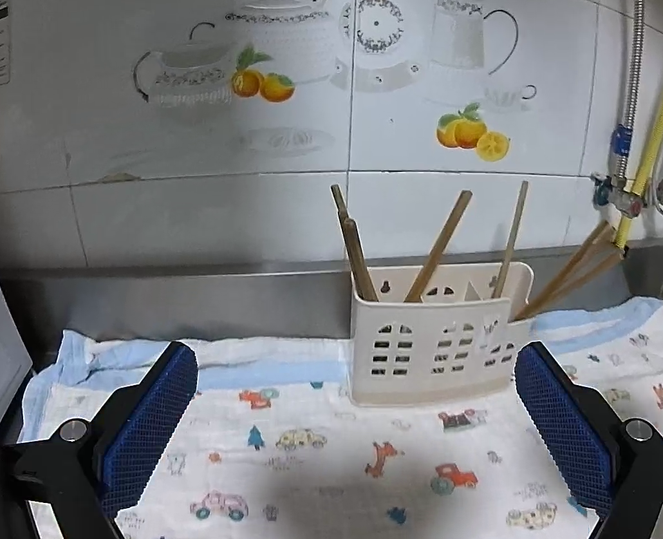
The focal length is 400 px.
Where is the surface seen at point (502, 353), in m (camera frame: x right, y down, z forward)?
(0.184, 0.095, 0.397)

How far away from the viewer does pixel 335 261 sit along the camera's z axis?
0.476 meters

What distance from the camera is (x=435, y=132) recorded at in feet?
1.370

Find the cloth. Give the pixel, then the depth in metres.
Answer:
[326, 512], 0.303 metres

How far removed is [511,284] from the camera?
1.363ft

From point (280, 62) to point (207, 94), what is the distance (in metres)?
0.082

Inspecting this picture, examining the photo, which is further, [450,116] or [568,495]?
[450,116]

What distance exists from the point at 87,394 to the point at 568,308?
2.262 ft

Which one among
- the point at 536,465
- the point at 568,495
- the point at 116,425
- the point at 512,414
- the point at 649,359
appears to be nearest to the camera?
the point at 116,425

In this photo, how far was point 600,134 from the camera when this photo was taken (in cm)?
44.1

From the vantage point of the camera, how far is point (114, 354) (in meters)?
0.437

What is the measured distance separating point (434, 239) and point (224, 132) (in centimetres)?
28.1

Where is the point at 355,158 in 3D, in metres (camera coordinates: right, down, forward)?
(0.026, -0.121, 0.422)

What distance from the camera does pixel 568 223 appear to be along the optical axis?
504 millimetres

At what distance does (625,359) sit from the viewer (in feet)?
1.463

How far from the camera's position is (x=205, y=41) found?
1.108ft

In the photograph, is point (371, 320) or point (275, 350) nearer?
point (371, 320)

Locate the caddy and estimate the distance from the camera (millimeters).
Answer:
(439, 355), 381 millimeters

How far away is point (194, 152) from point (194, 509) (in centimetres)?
35.5
